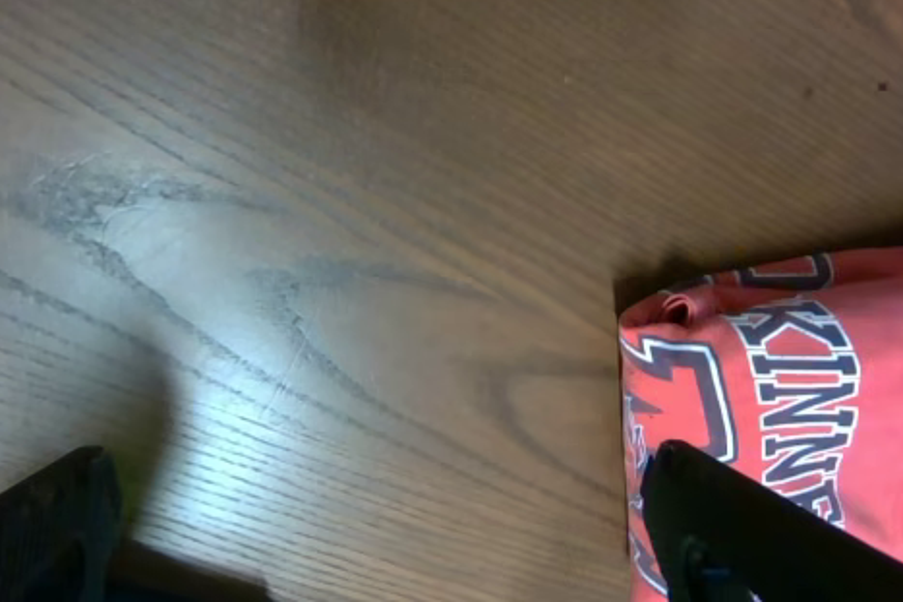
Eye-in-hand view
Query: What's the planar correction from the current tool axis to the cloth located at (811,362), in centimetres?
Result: Right: 17.9 cm, then down: 8.3 cm
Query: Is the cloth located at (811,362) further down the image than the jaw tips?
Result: No
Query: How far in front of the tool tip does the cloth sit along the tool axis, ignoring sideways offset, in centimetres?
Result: 14.4 cm
